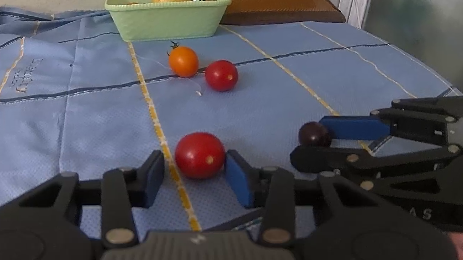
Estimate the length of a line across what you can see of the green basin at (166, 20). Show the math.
Actual size: about 14.8 cm
Edge pixels: (110, 16), (225, 11)
Size in pixels = sqrt((225 - 110)^2 + (16 - 11)^2) = 115 px
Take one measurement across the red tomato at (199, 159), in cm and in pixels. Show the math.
Actual size: about 2.6 cm
Edge pixels: (199, 132), (199, 179)
Size in pixels = 179 - 132 = 47 px
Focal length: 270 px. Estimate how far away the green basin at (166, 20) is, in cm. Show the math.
Distance = focal length * actual size / size in pixels = 270 * 14.8 / 115 = 34.7 cm
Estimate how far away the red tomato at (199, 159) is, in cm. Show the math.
Distance = focal length * actual size / size in pixels = 270 * 2.6 / 47 = 14.9 cm
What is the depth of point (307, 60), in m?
0.31
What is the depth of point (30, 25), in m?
0.36
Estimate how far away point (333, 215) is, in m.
0.06
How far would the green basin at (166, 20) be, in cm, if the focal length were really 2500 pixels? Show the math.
Distance = focal length * actual size / size in pixels = 2500 * 14.8 / 115 = 321.7 cm
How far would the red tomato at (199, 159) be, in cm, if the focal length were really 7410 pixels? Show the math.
Distance = focal length * actual size / size in pixels = 7410 * 2.6 / 47 = 409.9 cm
